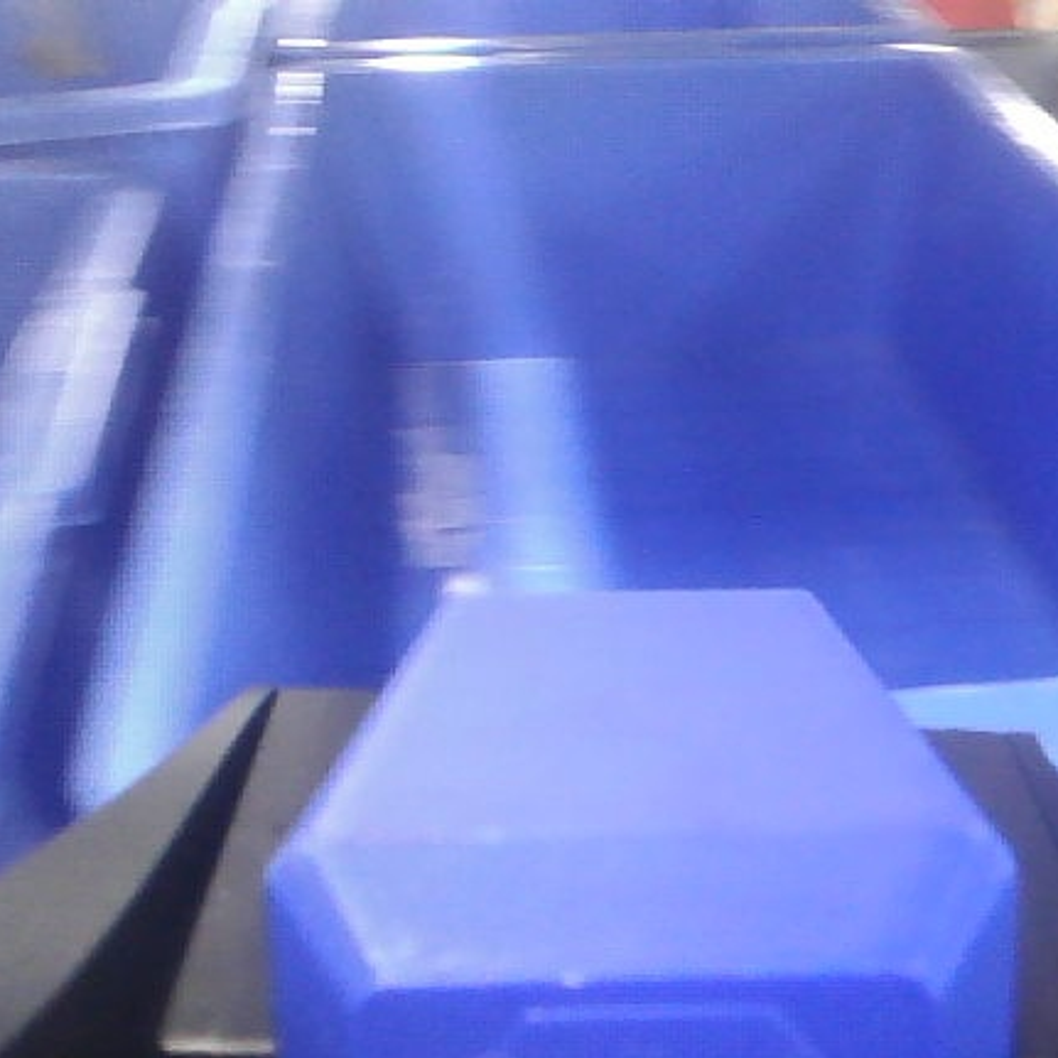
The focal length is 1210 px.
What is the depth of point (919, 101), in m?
0.636
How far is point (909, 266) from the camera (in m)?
0.652
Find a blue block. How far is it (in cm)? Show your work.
Pixel: (639, 877)
Endpoints: (271, 884), (1012, 884)
Size in pixels = 1012 − 271 = 741 px
Real size ≈ 4.2 cm
Distance = focal length × real size ÷ size in pixels = 1210 × 4.2 ÷ 741 = 6.9 cm
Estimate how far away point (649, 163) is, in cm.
65.9
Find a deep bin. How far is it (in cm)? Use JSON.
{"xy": [1, 342], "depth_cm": 54.2}
